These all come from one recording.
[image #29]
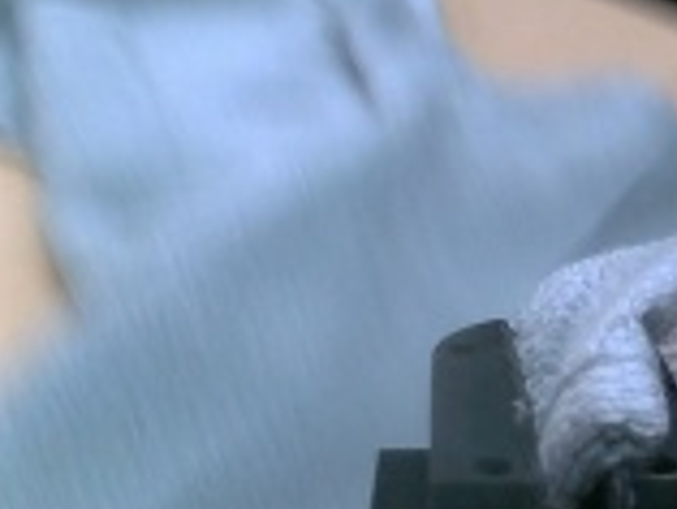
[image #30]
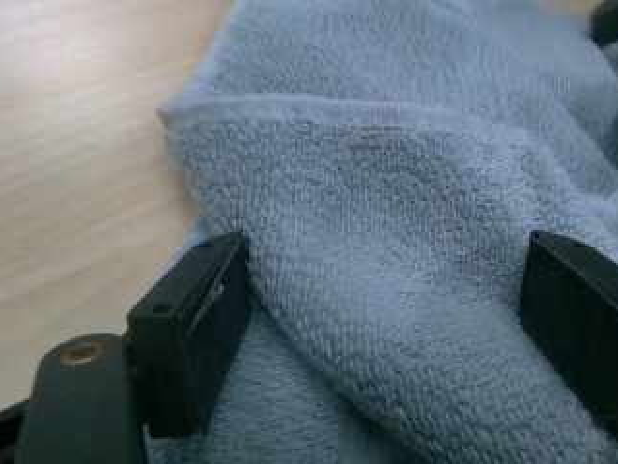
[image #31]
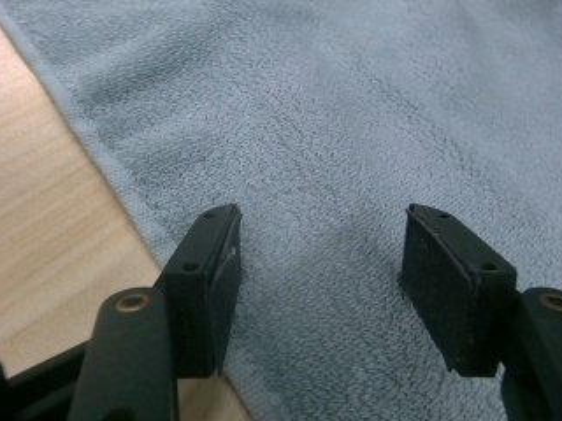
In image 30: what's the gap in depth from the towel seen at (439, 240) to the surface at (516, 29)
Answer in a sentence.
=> The depth gap between the towel seen at (439, 240) and the farther surface at (516, 29) is 8.5 cm.
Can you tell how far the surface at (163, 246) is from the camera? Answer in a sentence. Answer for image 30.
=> Relative to the camera, the surface at (163, 246) sits at a depth of 12.0 cm.
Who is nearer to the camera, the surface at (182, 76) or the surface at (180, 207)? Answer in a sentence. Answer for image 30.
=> Of the surface at (182, 76) and the surface at (180, 207), the lower depth value goes to the surface at (180, 207).
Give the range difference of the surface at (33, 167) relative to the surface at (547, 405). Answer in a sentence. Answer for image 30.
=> The distance from the camera to the surface at (33, 167) exceeds that to the surface at (547, 405) by 5.2 cm.
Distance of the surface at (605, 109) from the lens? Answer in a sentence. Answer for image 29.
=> The camera sees the surface at (605, 109) at a depth of 40.7 cm.
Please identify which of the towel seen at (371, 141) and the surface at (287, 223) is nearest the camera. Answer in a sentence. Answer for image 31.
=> Of the towel seen at (371, 141) and the surface at (287, 223), the one in front from the camera's view is the surface at (287, 223).
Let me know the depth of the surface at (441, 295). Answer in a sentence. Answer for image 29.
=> The surface at (441, 295) has a depth from the camera of 30.2 cm.
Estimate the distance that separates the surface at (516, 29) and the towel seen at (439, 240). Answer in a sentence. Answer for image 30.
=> Measured in 3D, the distance from the surface at (516, 29) to the towel seen at (439, 240) is 14.5 cm.
